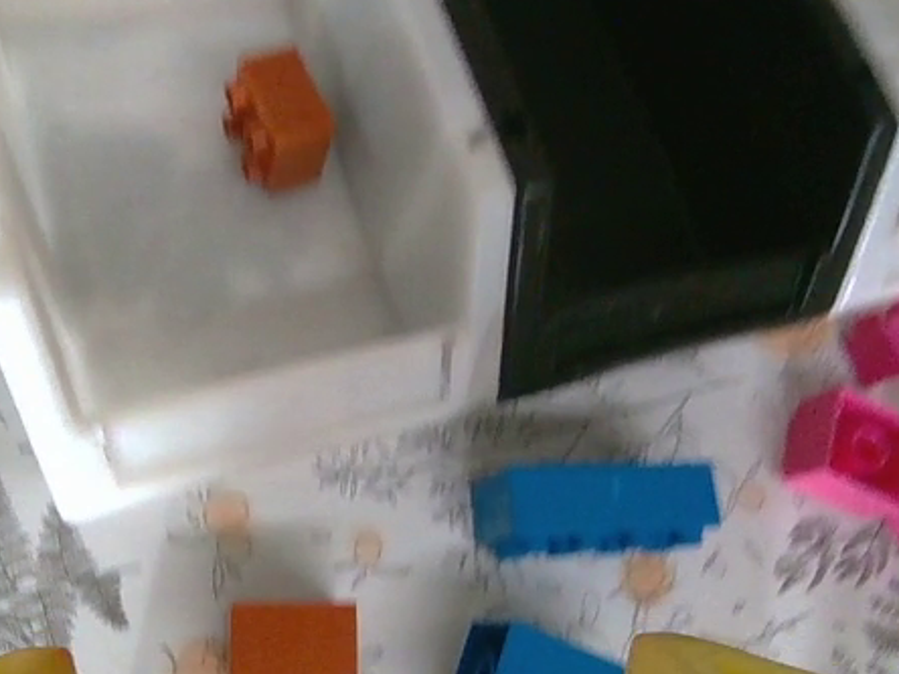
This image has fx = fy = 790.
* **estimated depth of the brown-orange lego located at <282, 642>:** 195 millimetres
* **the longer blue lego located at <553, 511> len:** 69 millimetres
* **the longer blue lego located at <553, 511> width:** 26 millimetres
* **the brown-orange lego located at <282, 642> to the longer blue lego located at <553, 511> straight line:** 81 millimetres
